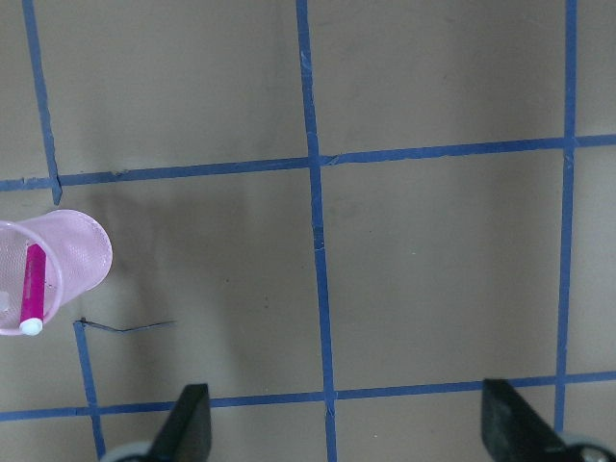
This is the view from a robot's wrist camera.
I need to know whether the cup at column 68, row 259 is less than 59 centimetres from the hand's fingertips. Yes
Camera view: the pink pen at column 34, row 288 left or right of the gripper? Answer in a sentence. In this image, the pink pen at column 34, row 288 sits on the gripper's left.
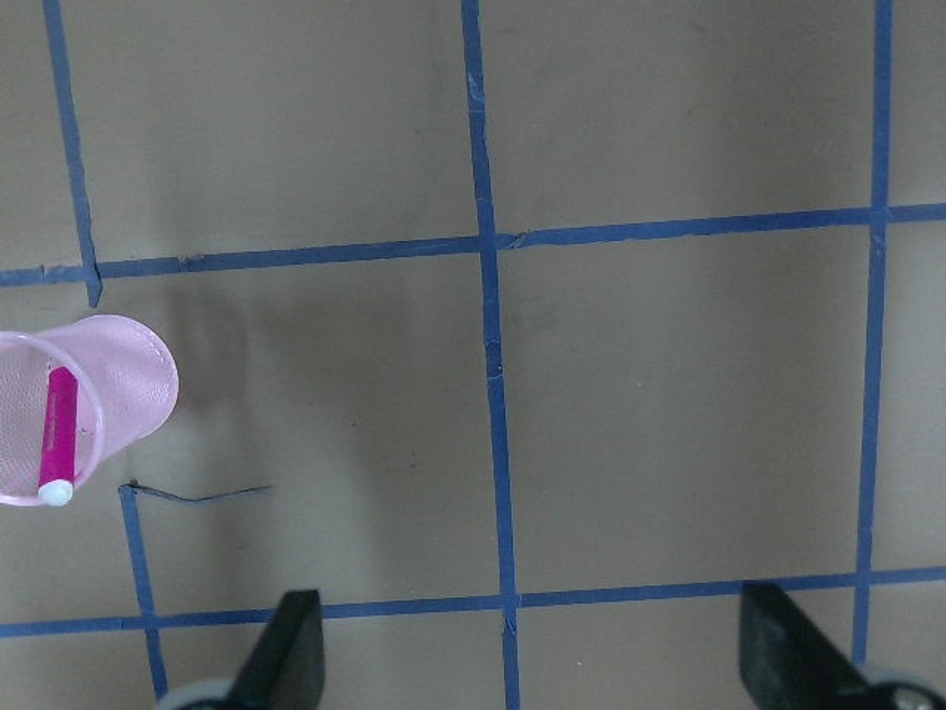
I need to know whether the pink pen at column 55, row 438 is less than 15 centimetres from the hand's fingertips. No
Camera view: the cup at column 110, row 386 left or right of the gripper? Answer in a sentence. In this image, the cup at column 110, row 386 sits on the gripper's left.
